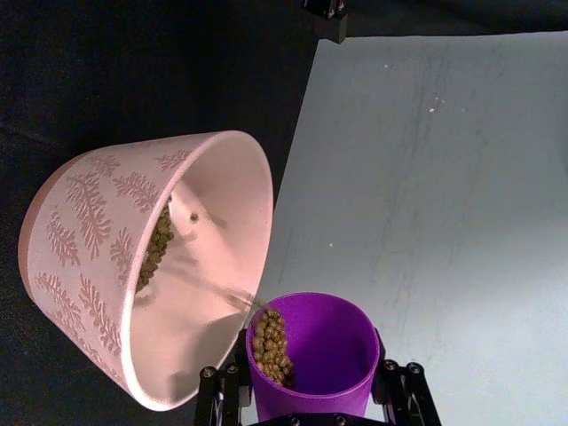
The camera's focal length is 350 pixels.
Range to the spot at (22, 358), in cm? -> 17.1 cm
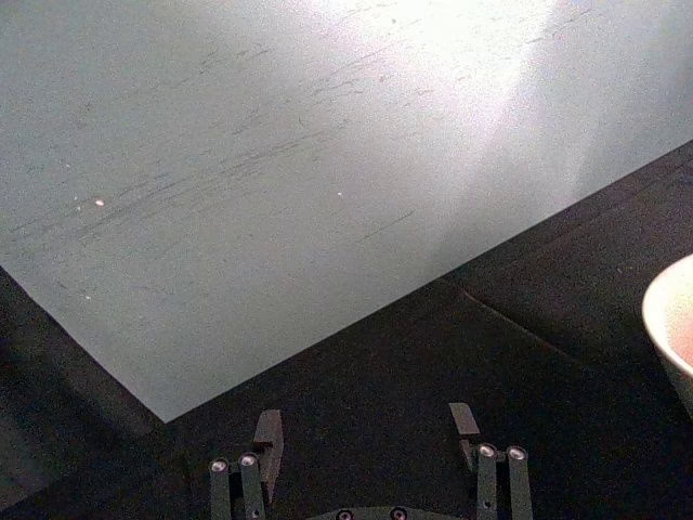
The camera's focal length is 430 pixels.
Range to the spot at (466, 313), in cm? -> 37.9 cm
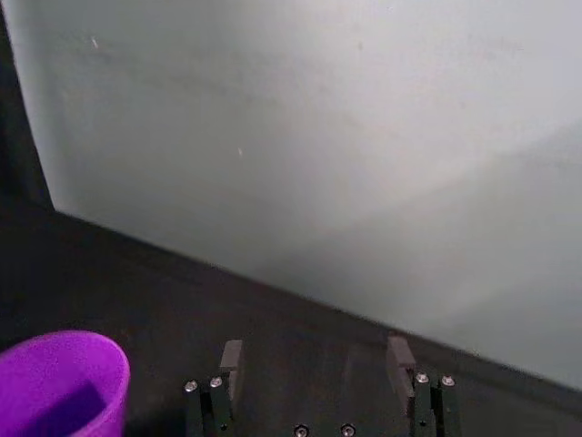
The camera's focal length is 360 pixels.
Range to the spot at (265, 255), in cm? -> 74.0 cm
